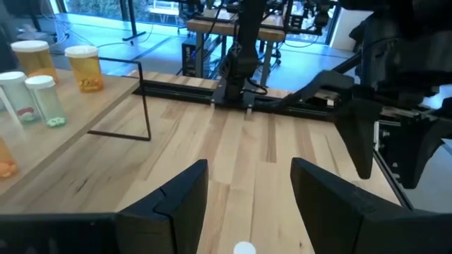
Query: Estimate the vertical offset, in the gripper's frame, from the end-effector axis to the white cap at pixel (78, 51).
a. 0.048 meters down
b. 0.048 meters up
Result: b
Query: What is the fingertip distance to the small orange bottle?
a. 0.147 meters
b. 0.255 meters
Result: b
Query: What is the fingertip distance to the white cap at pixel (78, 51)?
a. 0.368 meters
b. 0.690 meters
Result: a
